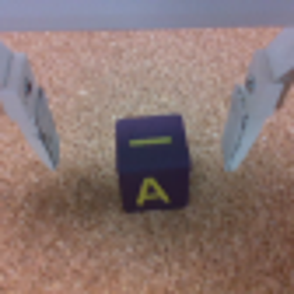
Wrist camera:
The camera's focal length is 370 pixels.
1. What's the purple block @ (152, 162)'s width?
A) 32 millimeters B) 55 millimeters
A)
